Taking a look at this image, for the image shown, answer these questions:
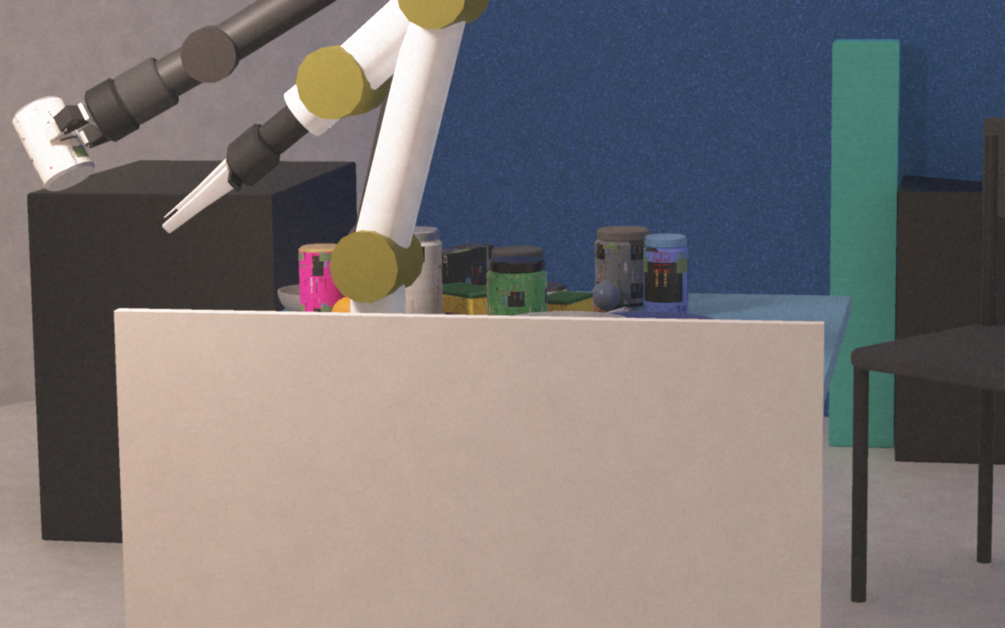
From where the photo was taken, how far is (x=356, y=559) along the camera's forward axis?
299.1cm

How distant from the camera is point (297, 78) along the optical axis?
3072 mm

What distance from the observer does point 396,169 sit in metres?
3.031

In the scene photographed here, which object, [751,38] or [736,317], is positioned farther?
[751,38]

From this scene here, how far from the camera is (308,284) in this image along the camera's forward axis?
3479 mm

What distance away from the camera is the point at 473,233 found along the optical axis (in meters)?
6.912

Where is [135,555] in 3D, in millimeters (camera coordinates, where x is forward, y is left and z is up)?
(3045, 459, -302)

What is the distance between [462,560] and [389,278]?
364mm

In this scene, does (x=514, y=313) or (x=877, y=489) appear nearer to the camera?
(x=514, y=313)

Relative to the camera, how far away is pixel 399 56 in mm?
3029

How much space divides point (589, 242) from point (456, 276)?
289.5 cm

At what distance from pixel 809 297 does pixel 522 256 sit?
24.29 inches

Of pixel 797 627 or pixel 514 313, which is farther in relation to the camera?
pixel 514 313

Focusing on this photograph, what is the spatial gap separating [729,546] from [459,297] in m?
0.806

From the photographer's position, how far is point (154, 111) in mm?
3261

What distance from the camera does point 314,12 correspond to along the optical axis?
10.687ft

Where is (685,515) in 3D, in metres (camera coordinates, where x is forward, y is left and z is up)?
(2.905, -0.219, -0.240)
